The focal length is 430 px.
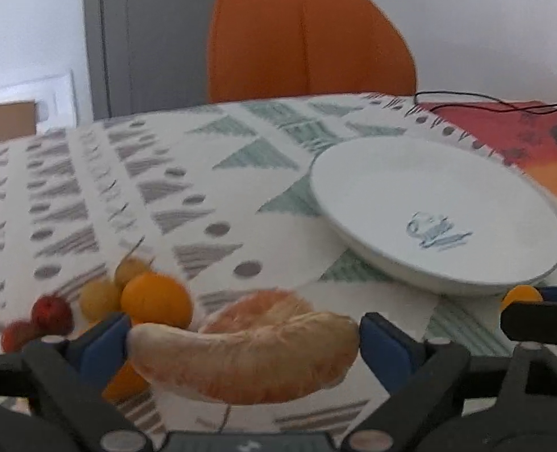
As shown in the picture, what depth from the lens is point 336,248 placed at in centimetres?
29.7

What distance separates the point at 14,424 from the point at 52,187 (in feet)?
1.101

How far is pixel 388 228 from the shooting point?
316 mm

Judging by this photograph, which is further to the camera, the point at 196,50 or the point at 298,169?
the point at 196,50

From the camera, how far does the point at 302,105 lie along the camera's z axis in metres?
0.542

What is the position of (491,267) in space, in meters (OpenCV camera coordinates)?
(0.157, 0.031, 0.282)

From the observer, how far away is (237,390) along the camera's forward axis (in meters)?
0.131

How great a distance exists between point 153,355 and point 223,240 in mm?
168

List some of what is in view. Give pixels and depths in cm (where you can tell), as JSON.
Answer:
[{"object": "peeled citrus segment", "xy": [247, 365], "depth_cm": 13.5}, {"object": "black cable", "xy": [493, 99]}]

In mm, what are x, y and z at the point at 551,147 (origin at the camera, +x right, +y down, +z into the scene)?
(427, -119, 550)

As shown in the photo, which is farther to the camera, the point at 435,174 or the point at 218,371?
the point at 435,174

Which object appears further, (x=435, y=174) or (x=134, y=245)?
(x=435, y=174)

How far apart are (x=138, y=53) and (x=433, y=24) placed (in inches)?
43.47

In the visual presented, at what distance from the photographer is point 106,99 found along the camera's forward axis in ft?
5.086

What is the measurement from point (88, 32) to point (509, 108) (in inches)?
56.46

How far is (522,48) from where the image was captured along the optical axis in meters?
0.826

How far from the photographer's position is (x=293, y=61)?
81.3 cm

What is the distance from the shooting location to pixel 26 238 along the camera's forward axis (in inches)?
10.86
